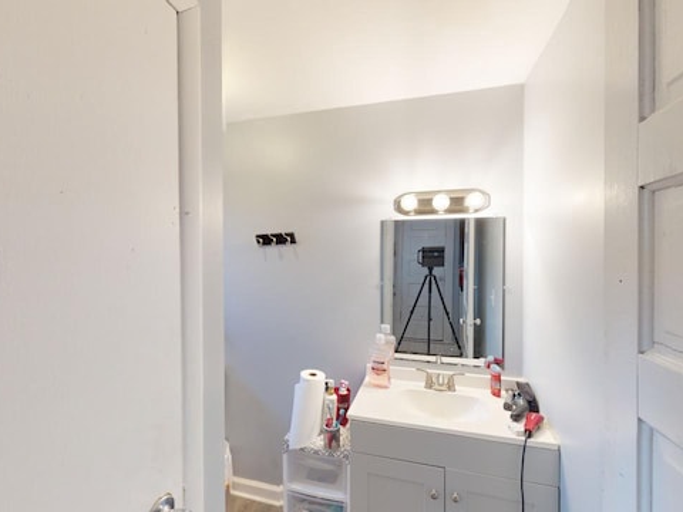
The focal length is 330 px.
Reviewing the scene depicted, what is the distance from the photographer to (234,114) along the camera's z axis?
188 cm

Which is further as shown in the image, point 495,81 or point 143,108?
point 495,81

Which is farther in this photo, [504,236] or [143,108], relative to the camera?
[504,236]

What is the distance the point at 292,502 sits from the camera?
1.60 meters

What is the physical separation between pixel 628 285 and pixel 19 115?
0.87 metres

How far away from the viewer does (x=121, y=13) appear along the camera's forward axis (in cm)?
49

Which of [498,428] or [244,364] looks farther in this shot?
[244,364]

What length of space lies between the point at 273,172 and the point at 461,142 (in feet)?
3.30

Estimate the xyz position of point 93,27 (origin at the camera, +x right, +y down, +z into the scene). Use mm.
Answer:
(-353, -323, 450)

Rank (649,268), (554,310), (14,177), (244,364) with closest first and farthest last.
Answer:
(14,177) < (649,268) < (554,310) < (244,364)

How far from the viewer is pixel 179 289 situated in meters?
0.61

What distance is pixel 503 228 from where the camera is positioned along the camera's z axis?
5.44 ft

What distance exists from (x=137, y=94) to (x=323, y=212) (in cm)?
133

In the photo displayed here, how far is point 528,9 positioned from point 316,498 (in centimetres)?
212

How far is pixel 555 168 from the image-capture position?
120 cm

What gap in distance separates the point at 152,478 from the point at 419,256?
146cm

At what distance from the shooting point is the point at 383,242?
1.77 meters

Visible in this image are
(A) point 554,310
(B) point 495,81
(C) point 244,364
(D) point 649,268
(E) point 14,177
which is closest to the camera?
(E) point 14,177

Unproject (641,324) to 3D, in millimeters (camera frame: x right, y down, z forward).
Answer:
(452, 105, 535)

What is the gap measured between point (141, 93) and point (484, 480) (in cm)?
158

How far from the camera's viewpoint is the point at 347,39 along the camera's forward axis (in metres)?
1.25

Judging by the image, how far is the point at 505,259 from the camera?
65.5 inches

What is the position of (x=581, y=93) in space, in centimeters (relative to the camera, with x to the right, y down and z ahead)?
(67, -46, 98)
